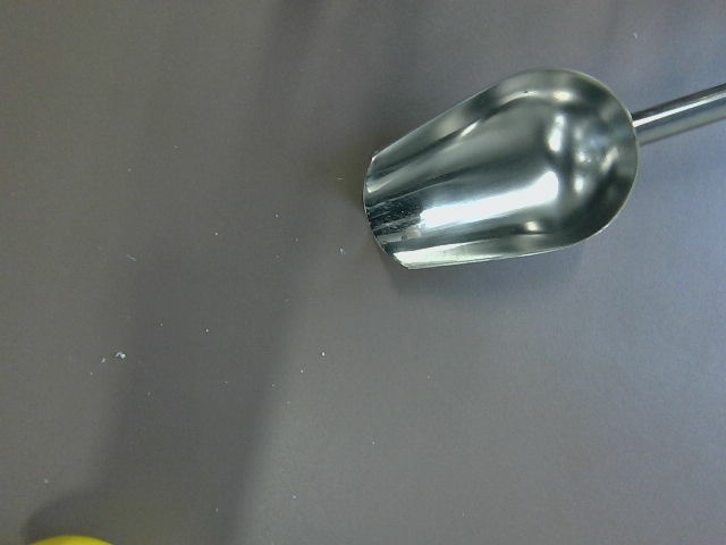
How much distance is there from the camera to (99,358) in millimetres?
311

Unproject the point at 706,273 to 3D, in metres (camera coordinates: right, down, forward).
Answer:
(0.214, 0.001, 0.328)

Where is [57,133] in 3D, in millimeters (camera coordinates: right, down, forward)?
(-182, -81, 311)

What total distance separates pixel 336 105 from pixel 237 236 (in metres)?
0.100

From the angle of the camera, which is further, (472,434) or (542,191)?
(472,434)

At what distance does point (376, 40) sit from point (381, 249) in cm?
12.7

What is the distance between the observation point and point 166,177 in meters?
0.313

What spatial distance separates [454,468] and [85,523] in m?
0.223

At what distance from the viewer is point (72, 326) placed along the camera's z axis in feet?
1.019

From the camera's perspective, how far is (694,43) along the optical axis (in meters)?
0.329

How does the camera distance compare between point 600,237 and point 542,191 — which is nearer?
point 542,191

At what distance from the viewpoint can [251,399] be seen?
31.5cm

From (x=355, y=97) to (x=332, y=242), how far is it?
0.089 metres

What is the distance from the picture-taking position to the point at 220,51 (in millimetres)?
315

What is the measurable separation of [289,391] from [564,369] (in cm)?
16.9

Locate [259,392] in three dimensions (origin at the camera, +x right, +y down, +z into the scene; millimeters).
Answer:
(-63, 73, 315)

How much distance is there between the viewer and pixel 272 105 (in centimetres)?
31.6

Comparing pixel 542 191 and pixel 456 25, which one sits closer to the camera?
pixel 542 191

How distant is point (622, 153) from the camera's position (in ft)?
0.935

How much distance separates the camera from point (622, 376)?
325 mm

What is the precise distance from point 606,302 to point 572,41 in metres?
0.163
